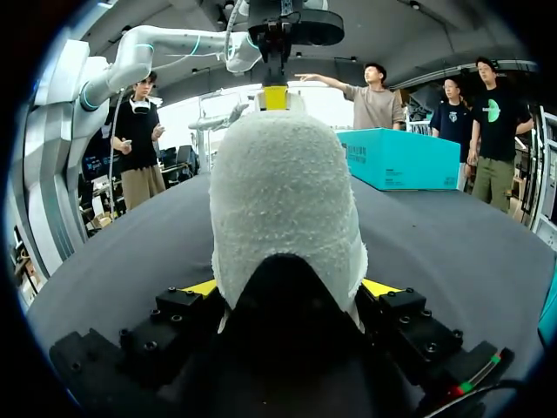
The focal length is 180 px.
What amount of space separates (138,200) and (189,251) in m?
1.426

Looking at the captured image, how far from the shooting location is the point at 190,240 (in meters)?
0.213

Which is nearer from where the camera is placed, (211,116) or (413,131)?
(211,116)

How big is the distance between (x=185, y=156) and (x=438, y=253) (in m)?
2.568

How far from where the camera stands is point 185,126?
387.9 centimetres

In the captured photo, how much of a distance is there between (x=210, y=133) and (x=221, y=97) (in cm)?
46.8

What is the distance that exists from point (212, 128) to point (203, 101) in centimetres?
49.8

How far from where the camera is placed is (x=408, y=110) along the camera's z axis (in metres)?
2.840

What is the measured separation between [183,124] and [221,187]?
5.349 metres

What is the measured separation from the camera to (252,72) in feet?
11.829

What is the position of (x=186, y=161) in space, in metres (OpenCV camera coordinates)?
(-1.386, -0.693, 2.045)

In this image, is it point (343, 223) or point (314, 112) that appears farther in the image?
point (314, 112)

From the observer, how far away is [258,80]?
12.127 feet

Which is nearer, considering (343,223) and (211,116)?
(343,223)

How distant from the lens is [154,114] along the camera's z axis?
1024mm

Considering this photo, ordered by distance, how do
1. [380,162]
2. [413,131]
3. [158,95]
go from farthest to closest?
[158,95]
[413,131]
[380,162]

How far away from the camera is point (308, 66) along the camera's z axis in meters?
3.513

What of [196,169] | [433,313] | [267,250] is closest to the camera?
[267,250]

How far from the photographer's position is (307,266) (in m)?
0.060

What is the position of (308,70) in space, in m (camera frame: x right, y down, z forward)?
(0.406, -3.616, 3.570)

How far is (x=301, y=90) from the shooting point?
378.6 centimetres

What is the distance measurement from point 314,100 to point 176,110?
376.0 cm

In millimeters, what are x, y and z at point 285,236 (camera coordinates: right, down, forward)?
(-2, 7, 60)
